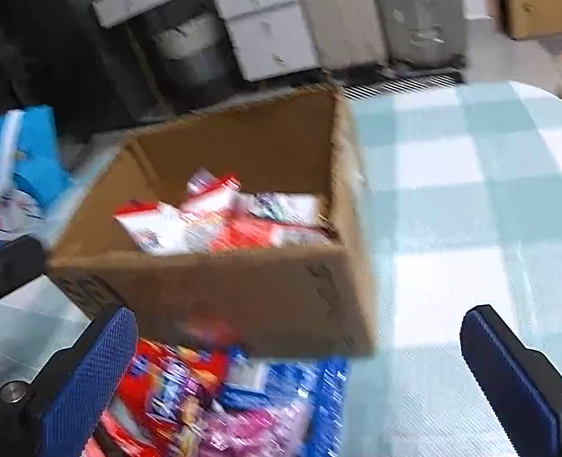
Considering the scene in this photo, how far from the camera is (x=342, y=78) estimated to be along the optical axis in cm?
162.4

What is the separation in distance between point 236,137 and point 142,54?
1.860 meters

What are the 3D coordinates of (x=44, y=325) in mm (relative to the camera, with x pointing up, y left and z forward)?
(-99, 235, 333)

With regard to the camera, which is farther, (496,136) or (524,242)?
(496,136)

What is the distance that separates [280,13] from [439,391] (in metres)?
1.626

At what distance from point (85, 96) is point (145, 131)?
1.971 metres

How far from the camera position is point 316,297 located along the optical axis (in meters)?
0.184

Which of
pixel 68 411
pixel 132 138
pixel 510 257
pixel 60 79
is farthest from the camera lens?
pixel 60 79

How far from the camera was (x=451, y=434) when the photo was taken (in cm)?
17.0

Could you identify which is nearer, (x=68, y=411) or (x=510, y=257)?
(x=68, y=411)

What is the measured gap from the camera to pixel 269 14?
149.3cm

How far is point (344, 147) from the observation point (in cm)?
20.9

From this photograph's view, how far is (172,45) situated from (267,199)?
1.690m

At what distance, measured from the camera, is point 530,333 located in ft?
0.629

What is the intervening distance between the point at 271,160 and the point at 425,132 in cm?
16.5

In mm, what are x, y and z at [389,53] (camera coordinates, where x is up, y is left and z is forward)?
(740, -460, 1520)

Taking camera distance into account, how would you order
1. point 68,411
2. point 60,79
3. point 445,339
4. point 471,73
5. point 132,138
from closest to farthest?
point 68,411 → point 445,339 → point 132,138 → point 471,73 → point 60,79

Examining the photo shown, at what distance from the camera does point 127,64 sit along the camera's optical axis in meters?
1.865

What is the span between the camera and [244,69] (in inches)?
67.15

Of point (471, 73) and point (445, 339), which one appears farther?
point (471, 73)

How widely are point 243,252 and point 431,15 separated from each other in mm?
1550

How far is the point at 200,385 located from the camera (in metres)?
0.201

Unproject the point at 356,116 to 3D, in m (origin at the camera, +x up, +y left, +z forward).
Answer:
(0.128, -0.086, 0.432)
